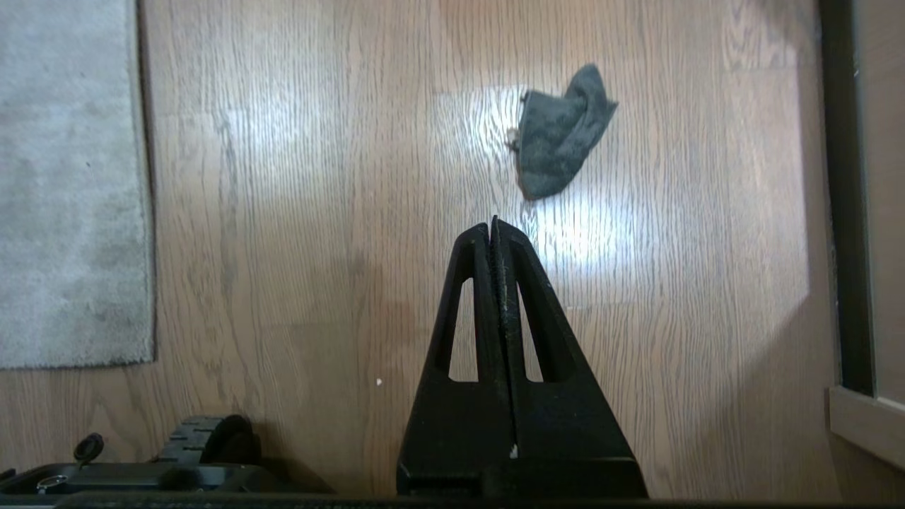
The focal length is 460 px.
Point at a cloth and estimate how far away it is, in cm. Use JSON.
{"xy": [558, 133], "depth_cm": 55.4}
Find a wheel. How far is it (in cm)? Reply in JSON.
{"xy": [205, 438], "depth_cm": 50.8}
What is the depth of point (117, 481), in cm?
39.4
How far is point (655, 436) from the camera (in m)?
0.589
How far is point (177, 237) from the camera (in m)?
0.621
